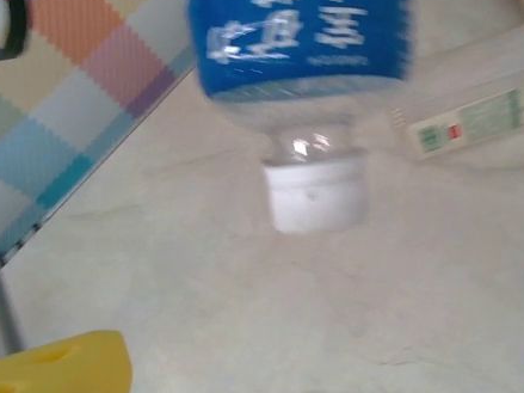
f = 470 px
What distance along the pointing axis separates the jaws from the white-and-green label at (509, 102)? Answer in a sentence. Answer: Along the tool axis, the white-and-green label at (509, 102) sits beyond the tool tip by 0.231 m.
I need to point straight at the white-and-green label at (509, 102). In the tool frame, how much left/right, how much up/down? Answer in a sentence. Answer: The alignment correction needed for the white-and-green label at (509, 102) in the tool frame is 0.120 m right and 0.021 m down.
